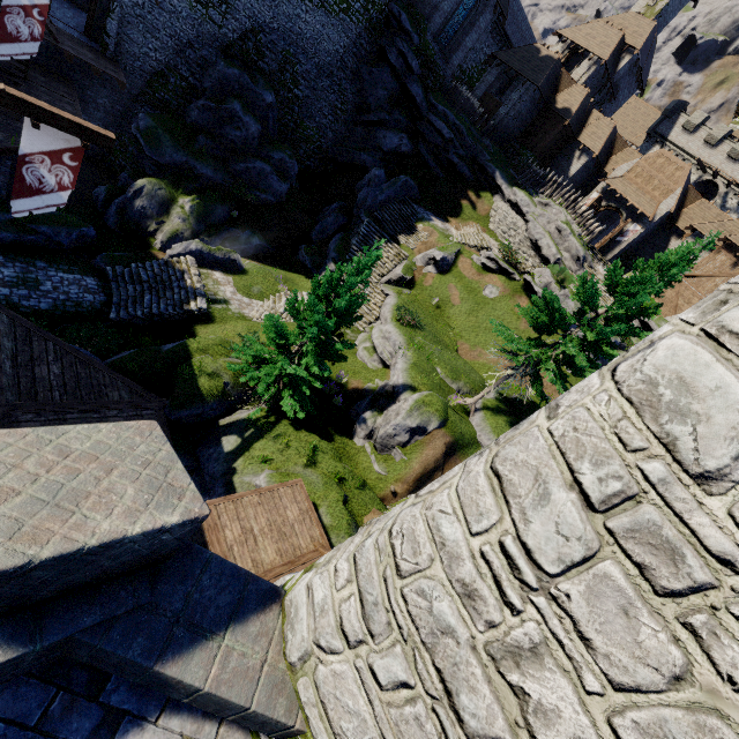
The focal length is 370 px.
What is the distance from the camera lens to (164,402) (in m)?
12.3

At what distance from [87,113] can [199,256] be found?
13403 millimetres

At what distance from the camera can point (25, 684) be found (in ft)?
10.2

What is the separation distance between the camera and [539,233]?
30766 millimetres

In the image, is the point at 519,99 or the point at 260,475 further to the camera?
the point at 519,99

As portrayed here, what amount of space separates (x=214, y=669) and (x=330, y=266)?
23834 mm

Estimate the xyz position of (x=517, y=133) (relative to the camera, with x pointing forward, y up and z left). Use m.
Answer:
(37.53, 23.98, -15.07)

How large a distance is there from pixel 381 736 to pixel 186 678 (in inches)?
62.9

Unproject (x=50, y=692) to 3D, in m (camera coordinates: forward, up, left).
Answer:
(3.16, -2.76, 2.73)

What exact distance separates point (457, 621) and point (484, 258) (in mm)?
28241

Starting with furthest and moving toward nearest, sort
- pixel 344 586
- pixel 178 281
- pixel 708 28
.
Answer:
pixel 708 28
pixel 178 281
pixel 344 586

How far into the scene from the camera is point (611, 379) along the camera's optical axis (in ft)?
7.09

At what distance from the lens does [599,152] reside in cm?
3591

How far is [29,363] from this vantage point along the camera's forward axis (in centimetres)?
1048

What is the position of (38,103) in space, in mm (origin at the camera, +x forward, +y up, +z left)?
(7641, 5504, 6841)

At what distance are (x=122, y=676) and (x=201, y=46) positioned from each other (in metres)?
31.7

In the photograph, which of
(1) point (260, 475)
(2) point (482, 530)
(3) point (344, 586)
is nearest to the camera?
(2) point (482, 530)

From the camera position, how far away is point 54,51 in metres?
20.6

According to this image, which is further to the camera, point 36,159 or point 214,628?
point 36,159

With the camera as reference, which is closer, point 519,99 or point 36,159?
point 36,159

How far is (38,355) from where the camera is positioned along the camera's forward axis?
10.8 m

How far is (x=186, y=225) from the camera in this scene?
2316cm

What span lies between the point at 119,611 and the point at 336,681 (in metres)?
1.85
